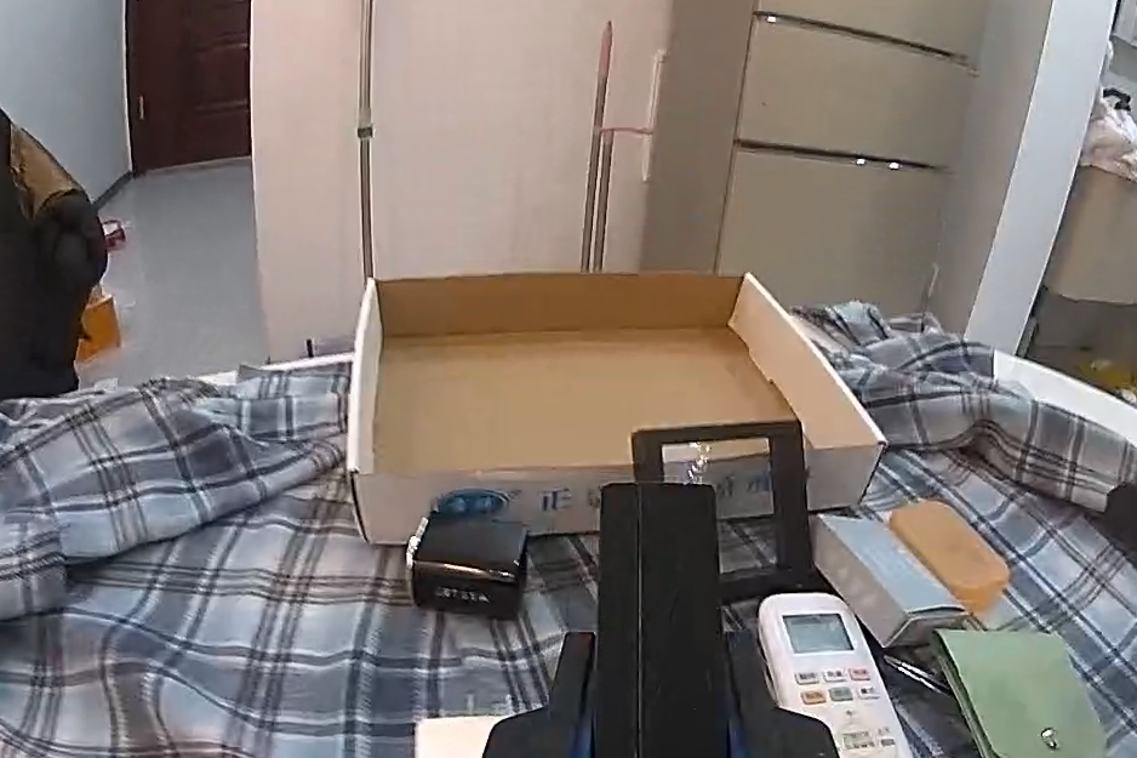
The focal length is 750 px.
To centre the white remote in the frame, would a right or left pan of the camera help?
Answer:
Right.
Taking x as the pixel column, increasing rightward, which object would argmin over x return: the white remote or the black charger?
Answer:
The black charger.
To shove the amber case @ (950, 559) toward the middle of the image, which side of it do you press on, right or left?
Answer:
Right.
